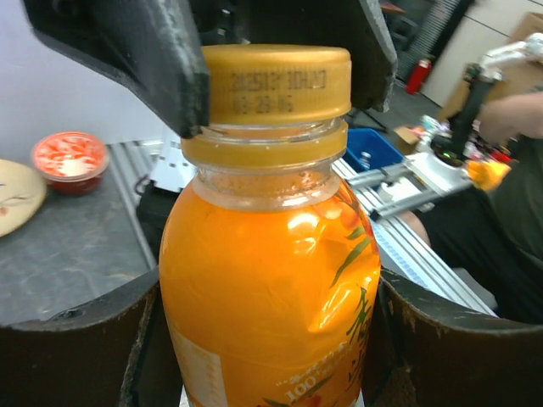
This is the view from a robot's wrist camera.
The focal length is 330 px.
1. How far is the orange juice bottle from the fingertips along the camera's axes (x right, y down, z forward)? Express x, y, z in metres as the signed offset from the fingertips to it.
(0.000, -0.006, -0.079)
